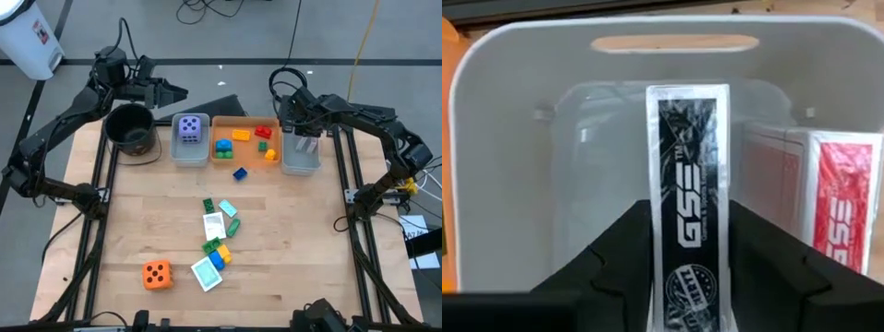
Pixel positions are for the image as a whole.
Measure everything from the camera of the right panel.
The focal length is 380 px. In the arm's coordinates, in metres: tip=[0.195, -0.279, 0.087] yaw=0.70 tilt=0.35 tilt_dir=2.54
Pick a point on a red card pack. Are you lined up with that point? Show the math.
Red card pack: pixel (834, 213)
Where the gripper would land: (684, 213)
Error right in the image ≈ 0.040 m
Error up in the image ≈ 0.001 m
Image right, in the arm's axes = (cos(yaw), sin(yaw)) = (cos(0.70), sin(0.70)) = (0.765, 0.644)
Image up, in the arm's axes = (-sin(yaw), cos(yaw)) = (-0.644, 0.765)
Move = error right · image right + error up · image up = 0.040 · (0.765, 0.644) + 0.001 · (-0.644, 0.765) = (0.030, 0.027) m
Goal = tip + move = (0.195, -0.279) + (0.030, 0.027) = (0.225, -0.252) m
Distance to move = √(0.030² + 0.027²) = 0.040 m
Lined up (within 0.02 m)? 0.040 ≥ 0.02, so no
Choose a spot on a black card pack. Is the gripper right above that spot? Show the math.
Black card pack: pixel (689, 218)
Where the gripper would land: (684, 213)
Error right in the image ≈ 0.001 m
Error up in the image ≈ 0.003 m
Image right, in the arm's axes = (cos(yaw), sin(yaw)) = (cos(0.70), sin(0.70)) = (0.765, 0.644)
Image up, in the arm's axes = (-sin(yaw), cos(yaw)) = (-0.644, 0.765)
Move = error right · image right + error up · image up = 0.001 · (0.765, 0.644) + 0.003 · (-0.644, 0.765) = (-0.001, 0.003) m
Goal = tip + move = (0.195, -0.279) + (-0.001, 0.003) = (0.194, -0.276) m
Distance to move = √((-0.001)² + 0.003²) = 0.003 m
Lined up (within 0.02 m)? 0.003 < 0.02, so yes
